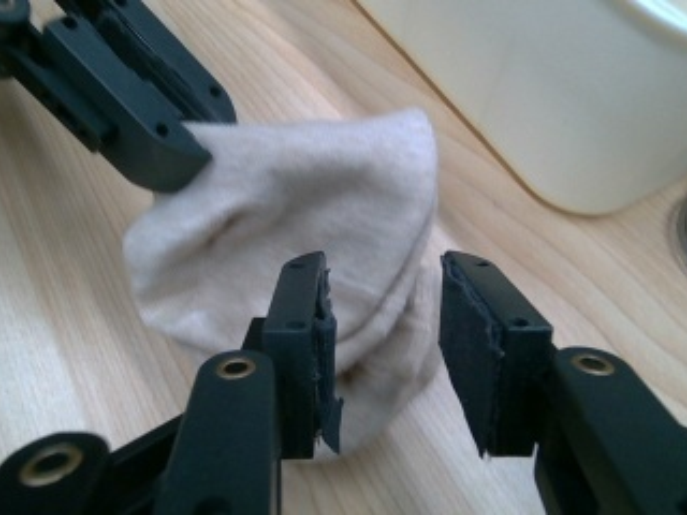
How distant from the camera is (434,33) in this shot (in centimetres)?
18.7

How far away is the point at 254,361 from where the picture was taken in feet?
0.206

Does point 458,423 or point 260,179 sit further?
point 458,423

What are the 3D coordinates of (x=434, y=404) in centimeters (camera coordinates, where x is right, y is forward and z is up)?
(2.6, 13.5, -4.3)

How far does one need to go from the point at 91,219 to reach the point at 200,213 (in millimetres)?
81

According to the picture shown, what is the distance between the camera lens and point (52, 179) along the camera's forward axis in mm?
165

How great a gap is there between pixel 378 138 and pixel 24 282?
11.9 cm

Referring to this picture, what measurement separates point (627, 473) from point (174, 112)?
0.366 ft

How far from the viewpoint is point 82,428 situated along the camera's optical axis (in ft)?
0.407

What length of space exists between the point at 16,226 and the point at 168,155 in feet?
0.290

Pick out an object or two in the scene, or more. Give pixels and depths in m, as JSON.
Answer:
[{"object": "tabletop", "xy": [9, 322], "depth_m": 0.137}, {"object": "beige sock", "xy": [320, 215], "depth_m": 0.105}]

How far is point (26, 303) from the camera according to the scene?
0.141 m

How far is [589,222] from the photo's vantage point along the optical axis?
0.575 feet

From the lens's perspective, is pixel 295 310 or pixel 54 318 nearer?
pixel 295 310

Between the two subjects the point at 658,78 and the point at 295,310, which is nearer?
the point at 295,310

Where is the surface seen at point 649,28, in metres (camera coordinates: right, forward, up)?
(0.075, 0.113, 0.056)

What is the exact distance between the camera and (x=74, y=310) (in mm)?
141

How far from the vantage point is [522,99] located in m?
0.160
